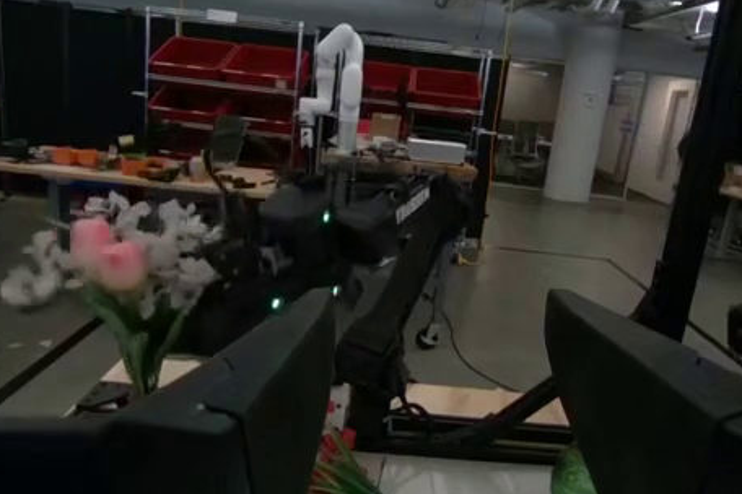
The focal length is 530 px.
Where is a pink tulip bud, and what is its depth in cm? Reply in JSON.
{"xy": [122, 268], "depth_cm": 43.0}
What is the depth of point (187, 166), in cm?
284.8
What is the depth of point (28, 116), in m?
3.632
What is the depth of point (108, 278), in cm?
42.9
